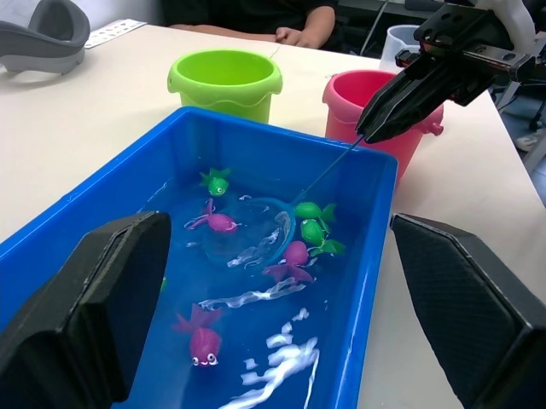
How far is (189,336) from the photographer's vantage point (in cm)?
20.1

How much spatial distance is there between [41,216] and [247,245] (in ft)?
0.445

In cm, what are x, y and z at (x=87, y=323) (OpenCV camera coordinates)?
(-3.2, 2.0, 5.7)

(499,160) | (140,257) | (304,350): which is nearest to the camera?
(140,257)

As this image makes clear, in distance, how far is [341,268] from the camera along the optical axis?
0.792 feet

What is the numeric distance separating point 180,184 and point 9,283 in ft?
0.512

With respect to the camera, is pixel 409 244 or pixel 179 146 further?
pixel 179 146

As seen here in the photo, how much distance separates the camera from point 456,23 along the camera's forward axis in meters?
0.200

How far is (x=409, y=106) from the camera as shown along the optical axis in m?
0.217

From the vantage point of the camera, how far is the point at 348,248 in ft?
0.840

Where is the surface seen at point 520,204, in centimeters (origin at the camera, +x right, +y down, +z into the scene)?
(25.8, -0.2, 34.3)

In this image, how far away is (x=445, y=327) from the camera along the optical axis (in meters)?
0.071

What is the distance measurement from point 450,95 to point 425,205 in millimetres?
126

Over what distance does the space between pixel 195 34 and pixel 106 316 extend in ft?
2.653

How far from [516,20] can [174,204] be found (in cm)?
27.1

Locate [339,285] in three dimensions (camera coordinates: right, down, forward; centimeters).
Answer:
(4.6, 5.5, 23.1)

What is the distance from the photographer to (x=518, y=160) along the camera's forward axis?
40.4 centimetres

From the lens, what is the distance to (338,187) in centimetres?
27.2

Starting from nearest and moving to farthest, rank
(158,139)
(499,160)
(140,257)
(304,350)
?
(140,257) < (304,350) < (158,139) < (499,160)

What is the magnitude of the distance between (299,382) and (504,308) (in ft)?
0.506

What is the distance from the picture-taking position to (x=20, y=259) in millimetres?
182

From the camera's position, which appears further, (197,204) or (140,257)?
(197,204)

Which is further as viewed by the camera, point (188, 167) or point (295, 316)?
point (188, 167)
